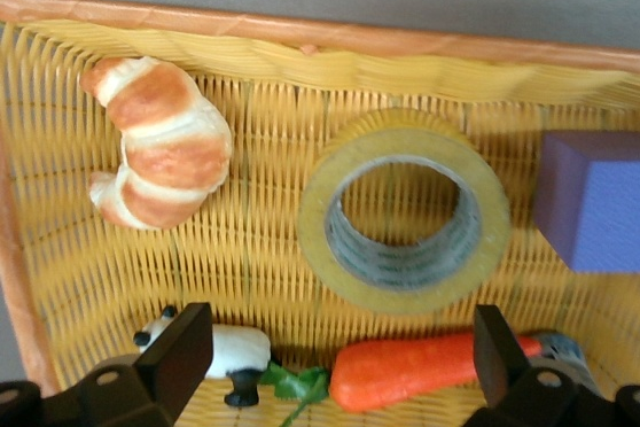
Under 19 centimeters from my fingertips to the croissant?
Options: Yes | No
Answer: Yes
